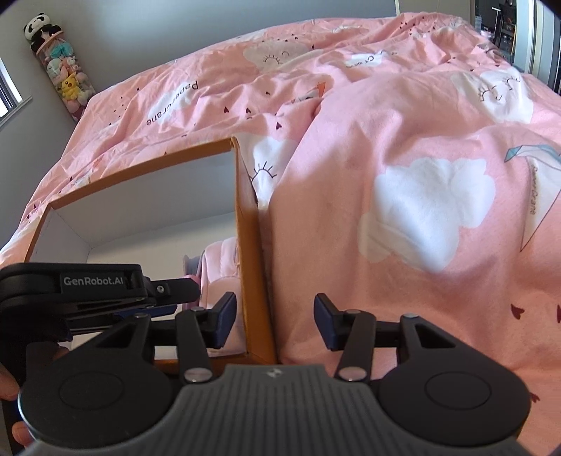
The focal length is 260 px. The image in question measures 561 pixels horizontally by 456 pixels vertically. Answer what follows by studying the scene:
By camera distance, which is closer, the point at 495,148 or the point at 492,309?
the point at 492,309

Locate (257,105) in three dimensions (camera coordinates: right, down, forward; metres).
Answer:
(-0.039, -0.258, 0.473)

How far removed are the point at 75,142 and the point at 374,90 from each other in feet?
3.269

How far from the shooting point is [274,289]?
256mm

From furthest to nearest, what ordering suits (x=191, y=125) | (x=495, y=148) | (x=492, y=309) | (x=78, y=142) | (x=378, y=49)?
(x=78, y=142) → (x=378, y=49) → (x=191, y=125) → (x=495, y=148) → (x=492, y=309)

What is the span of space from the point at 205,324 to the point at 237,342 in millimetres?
59

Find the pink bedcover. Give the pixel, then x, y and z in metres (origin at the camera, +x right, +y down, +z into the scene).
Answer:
(403, 175), at (0.117, -0.056, 0.219)

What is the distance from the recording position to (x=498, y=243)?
0.137 metres

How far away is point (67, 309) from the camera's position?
0.298 ft

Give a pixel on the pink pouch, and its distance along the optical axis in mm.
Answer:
(221, 267), 209 mm

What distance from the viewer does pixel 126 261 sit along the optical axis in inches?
13.24

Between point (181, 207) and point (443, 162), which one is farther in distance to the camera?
point (181, 207)

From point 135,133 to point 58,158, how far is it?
1.508 m

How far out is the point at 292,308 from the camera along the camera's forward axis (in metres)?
0.238

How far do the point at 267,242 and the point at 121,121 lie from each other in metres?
0.603

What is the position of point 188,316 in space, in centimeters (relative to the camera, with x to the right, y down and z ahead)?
(-3.3, 2.9, 8.9)

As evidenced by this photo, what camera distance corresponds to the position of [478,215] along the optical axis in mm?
163

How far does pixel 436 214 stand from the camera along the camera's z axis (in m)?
0.188

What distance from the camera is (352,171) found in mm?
261
